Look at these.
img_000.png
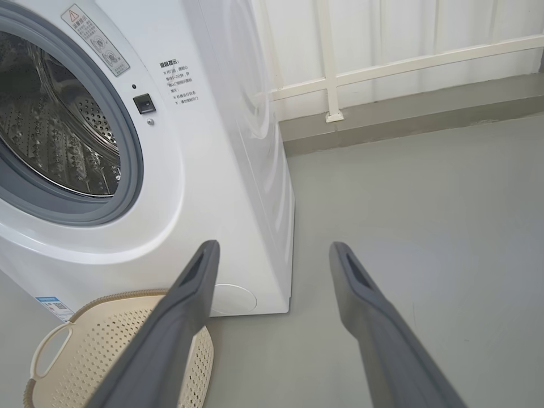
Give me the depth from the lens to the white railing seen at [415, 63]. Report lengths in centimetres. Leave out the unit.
101.1
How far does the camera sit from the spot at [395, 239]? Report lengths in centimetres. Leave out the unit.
66.3
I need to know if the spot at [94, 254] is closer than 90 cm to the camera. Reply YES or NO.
YES.
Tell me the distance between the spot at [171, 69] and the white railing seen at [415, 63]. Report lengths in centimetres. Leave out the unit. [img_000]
101.8
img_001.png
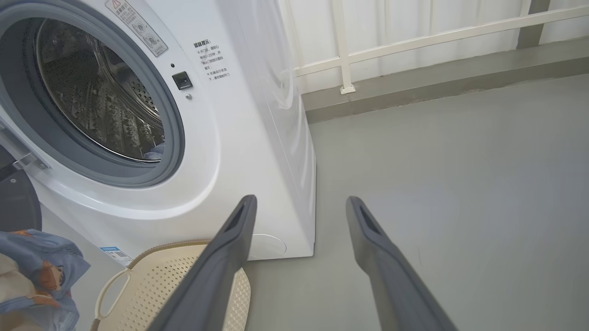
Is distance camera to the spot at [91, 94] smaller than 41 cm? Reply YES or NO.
NO.
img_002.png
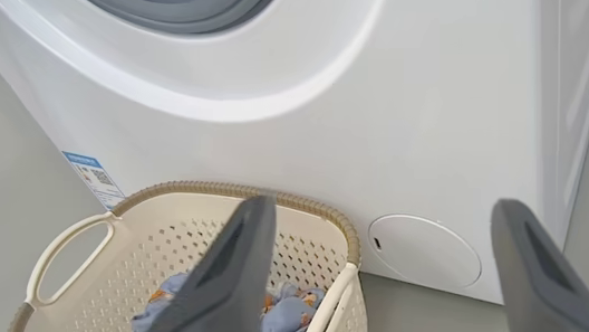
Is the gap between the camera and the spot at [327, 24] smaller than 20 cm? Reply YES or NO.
NO.
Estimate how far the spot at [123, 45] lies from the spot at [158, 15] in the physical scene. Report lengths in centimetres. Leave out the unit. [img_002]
7.0
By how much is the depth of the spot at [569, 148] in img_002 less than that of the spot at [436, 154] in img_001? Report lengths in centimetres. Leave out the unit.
28.9
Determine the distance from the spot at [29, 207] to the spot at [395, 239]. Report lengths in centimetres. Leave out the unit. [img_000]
73.5
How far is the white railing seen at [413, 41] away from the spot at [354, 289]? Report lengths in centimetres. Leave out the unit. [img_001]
100.8
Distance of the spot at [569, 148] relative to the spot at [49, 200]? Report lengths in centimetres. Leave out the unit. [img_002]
73.4
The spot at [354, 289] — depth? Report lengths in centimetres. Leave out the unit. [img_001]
46.4
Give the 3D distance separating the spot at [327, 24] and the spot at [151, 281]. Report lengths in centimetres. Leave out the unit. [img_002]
35.7
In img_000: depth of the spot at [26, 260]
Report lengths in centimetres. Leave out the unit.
52.2
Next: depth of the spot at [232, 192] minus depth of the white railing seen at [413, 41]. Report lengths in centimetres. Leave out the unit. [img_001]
-55.4
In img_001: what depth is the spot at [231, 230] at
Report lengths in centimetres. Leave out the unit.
8.1
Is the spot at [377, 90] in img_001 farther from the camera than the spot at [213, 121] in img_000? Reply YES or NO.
YES.
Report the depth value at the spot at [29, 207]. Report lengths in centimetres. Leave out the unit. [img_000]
46.1
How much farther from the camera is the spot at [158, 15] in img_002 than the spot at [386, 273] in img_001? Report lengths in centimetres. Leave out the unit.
39.3
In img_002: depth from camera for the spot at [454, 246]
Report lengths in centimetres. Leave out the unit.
45.6
